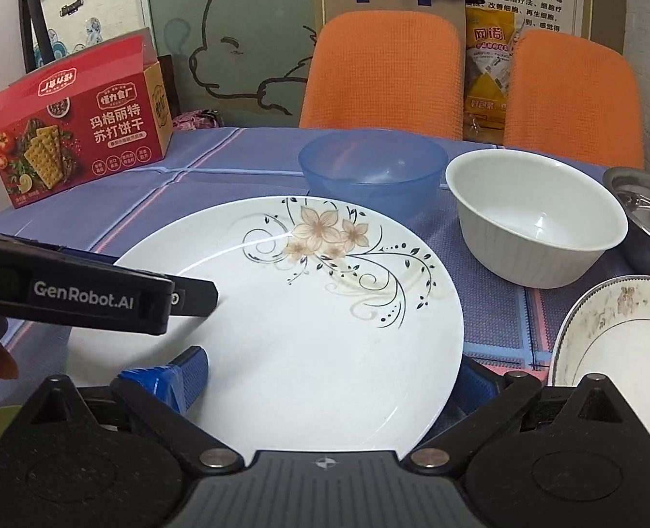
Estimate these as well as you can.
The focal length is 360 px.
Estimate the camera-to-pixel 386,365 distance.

Around 14.9 cm

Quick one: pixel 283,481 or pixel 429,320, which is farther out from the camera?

Pixel 429,320

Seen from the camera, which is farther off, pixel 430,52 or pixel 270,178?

Pixel 430,52

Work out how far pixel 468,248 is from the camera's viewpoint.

Around 21.7 cm

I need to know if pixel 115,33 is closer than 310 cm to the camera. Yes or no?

Yes

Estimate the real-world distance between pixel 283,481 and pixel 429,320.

Around 11.4 cm

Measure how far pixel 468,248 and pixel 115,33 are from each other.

Around 198.4 cm

